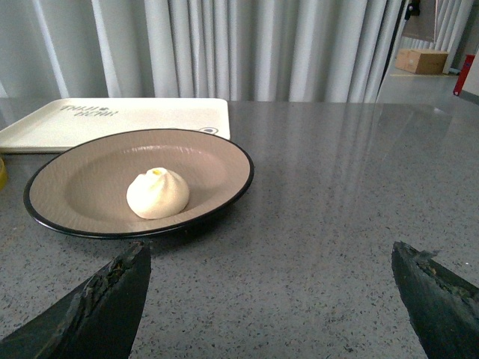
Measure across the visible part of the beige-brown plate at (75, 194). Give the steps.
Actual size ≈ 20.9 cm
Opposite edges: (24, 197), (253, 170)
Size in the image = √((253 - 24)² + (197 - 170)²) = 231 px
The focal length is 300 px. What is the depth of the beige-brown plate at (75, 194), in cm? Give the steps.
Depth = focal length · actual size / size in the image = 300 · 20.9 / 231 = 27.1 cm
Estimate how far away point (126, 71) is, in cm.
68.9
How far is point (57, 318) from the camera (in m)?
0.064
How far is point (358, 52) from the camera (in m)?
0.676
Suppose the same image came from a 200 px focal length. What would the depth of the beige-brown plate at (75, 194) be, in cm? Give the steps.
Depth = focal length · actual size / size in the image = 200 · 20.9 / 231 = 18.1 cm
